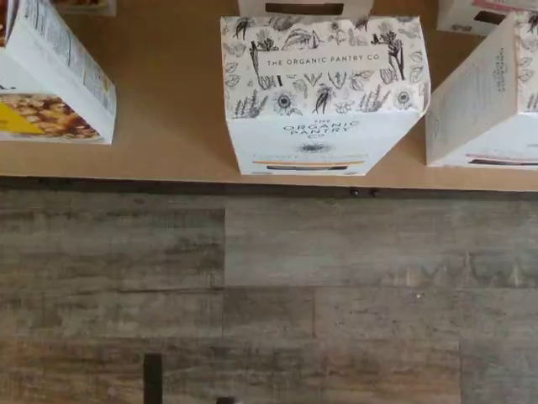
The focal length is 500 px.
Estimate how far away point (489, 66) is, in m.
0.344
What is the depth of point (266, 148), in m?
0.371
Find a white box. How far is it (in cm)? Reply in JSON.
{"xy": [324, 93], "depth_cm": 30.1}
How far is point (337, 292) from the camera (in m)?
0.538
